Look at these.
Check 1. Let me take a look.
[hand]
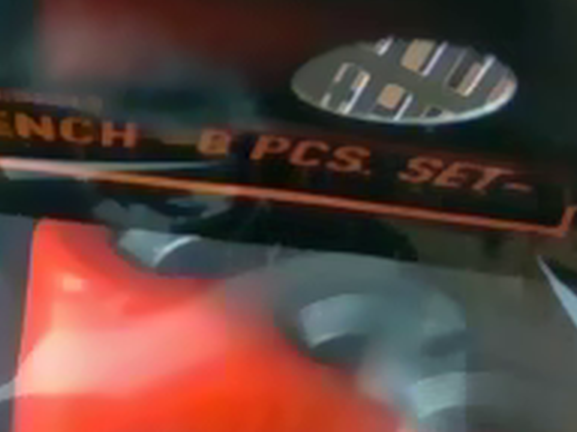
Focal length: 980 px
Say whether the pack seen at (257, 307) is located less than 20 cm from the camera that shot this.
Yes.

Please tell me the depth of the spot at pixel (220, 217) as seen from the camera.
Approx. 7.4 cm.

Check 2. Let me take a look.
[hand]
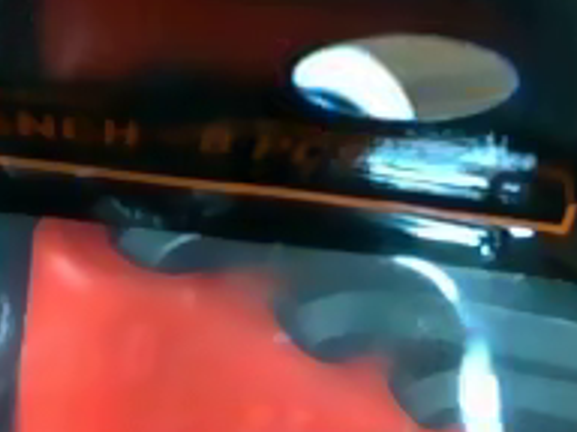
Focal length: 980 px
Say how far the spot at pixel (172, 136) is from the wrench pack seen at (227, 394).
Approx. 1.7 cm.

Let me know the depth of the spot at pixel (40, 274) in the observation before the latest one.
Approx. 7.3 cm.

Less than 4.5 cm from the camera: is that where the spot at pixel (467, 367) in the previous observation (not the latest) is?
No.

